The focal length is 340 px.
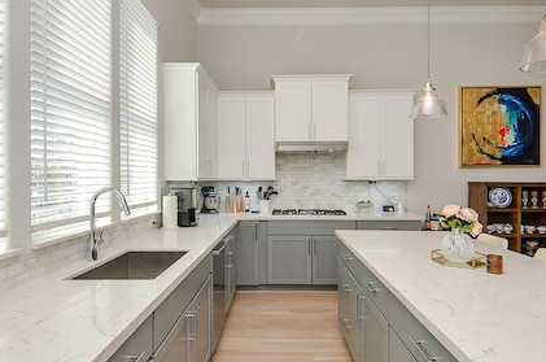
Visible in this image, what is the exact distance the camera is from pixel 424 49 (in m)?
4.62

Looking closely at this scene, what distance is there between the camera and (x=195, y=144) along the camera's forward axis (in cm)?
339

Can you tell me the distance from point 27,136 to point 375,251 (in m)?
1.93

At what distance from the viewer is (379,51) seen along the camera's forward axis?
4.67m

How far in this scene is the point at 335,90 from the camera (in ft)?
13.9

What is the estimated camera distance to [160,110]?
325 centimetres

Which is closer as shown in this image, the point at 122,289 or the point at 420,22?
the point at 122,289

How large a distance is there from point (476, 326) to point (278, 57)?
4288 millimetres

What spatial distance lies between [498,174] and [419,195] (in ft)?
3.62

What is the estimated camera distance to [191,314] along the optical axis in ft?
6.16

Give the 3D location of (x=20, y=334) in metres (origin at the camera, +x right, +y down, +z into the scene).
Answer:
(-0.72, 0.44, 0.99)

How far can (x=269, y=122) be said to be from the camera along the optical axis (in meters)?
4.40

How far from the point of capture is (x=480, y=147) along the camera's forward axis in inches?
178

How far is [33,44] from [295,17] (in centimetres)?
370

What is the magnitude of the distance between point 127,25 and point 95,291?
2.08 metres

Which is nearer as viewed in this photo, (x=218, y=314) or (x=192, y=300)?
(x=192, y=300)

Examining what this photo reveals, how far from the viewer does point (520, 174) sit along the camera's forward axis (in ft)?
14.8

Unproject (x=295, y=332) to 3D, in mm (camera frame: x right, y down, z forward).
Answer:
(197, 1337, 2976)

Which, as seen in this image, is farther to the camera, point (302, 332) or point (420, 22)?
point (420, 22)

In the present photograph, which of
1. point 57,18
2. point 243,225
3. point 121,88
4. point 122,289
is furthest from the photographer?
point 243,225

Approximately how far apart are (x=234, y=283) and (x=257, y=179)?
4.56 ft

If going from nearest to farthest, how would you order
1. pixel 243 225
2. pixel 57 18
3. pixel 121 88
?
pixel 57 18
pixel 121 88
pixel 243 225

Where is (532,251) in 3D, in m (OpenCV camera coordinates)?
(3.22, 0.87, 4.14)
